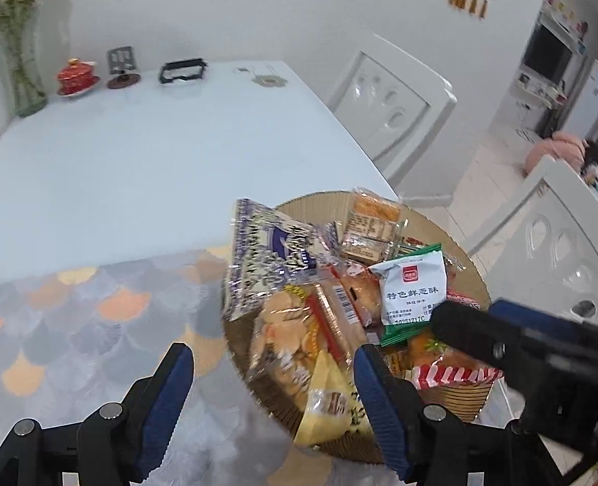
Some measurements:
<question>How far back from the lens is the scale-patterned mat seen at (69, 346)?</question>
<answer>23.1 centimetres</answer>
<question>Estimate, in the real 3D scene, the distance from the spot at pixel (308, 143) to the red lidded cup seen at (76, 76).</question>
<answer>56.1 centimetres</answer>
<question>Looking at this photo, what's the depth of the round ribbed golden plate seen at (315, 204)?</question>
<answer>30.6 centimetres</answer>
<question>Straight-line distance, the round ribbed golden plate seen at (315, 204) to the spot at pixel (501, 408)?</question>
<answer>30.4 centimetres</answer>
<question>From the camera, how far is the black holder seen at (183, 72)?</question>
<answer>64.2 centimetres</answer>
<question>How far off is the blue patterned packet seen at (269, 248) from whoever took this picture?</question>
<answer>24.6 centimetres</answer>
<question>How far is it from the blue patterned packet seen at (269, 248) over to the black holder seen at (183, 72)?</question>
<answer>62.5 centimetres</answer>
